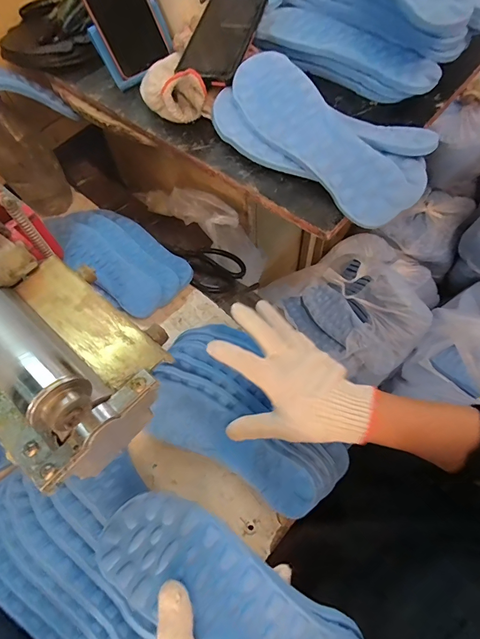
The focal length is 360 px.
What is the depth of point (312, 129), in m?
0.363
